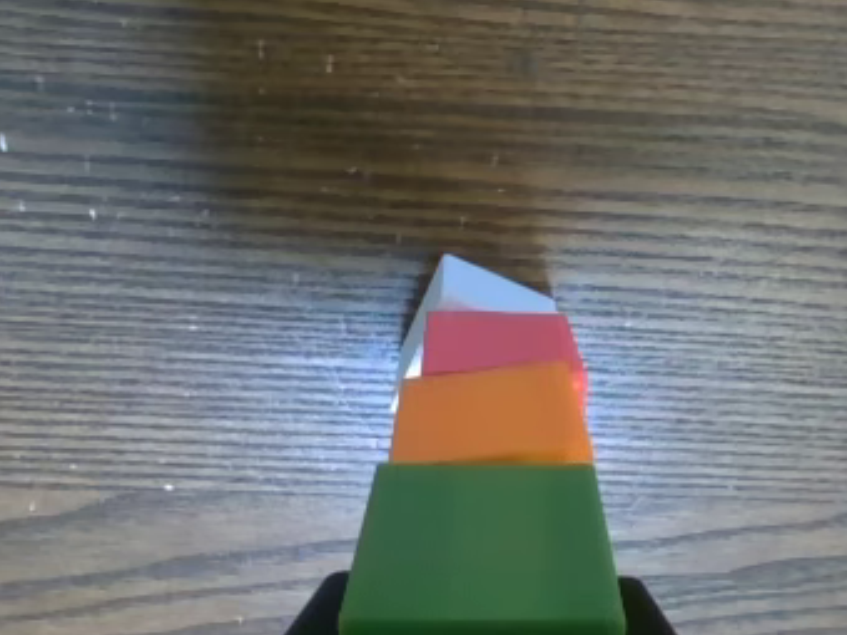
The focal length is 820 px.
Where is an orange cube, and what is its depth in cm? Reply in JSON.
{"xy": [489, 414], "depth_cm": 11.0}
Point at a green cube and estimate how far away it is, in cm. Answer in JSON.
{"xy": [484, 618], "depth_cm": 7.6}
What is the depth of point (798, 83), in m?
0.159
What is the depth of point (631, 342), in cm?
18.1
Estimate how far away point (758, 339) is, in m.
0.181
